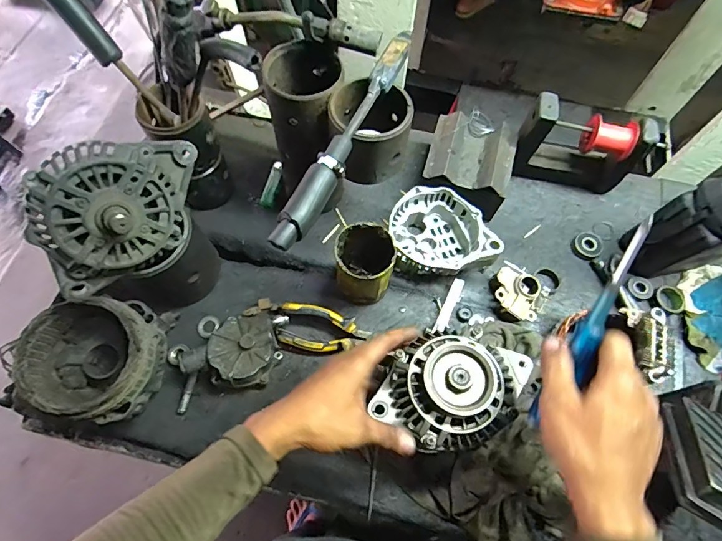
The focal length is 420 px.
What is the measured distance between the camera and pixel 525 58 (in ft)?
7.248

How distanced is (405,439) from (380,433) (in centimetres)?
2.9

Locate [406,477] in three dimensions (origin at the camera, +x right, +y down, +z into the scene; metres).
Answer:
(0.055, 0.252, 0.507)

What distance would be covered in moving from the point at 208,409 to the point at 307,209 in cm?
32.6

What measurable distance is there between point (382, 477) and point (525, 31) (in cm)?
237.6

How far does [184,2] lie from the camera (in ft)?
1.196

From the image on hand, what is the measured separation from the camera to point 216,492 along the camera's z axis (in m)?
0.335

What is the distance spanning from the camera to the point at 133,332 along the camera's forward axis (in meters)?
0.464

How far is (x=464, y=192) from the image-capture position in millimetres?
591

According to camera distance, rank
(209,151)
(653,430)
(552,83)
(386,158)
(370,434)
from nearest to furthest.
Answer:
(653,430), (370,434), (386,158), (209,151), (552,83)

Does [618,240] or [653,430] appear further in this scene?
[618,240]

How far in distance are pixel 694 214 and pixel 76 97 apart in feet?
8.497

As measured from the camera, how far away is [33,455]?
1290 mm

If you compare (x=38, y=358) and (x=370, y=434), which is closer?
(x=370, y=434)

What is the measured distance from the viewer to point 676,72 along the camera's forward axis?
952 mm

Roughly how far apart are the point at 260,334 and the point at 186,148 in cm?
23.5

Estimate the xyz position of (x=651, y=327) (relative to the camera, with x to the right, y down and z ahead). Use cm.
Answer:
(33.7, 6.6, 48.3)

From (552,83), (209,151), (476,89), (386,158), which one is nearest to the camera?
(386,158)

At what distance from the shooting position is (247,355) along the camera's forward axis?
51.5 centimetres

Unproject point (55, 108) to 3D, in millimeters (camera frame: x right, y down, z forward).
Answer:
(-1568, -832, 2137)

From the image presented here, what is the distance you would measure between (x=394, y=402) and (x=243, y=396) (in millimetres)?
226

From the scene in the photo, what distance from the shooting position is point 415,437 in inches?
16.11

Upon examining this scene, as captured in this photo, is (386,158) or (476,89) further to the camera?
(476,89)
